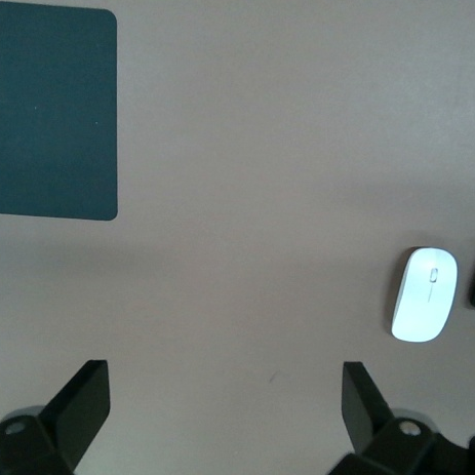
real length of the white mouse: 109 mm
true width of the white mouse: 59 mm
distance from camera to the white mouse: 428 mm
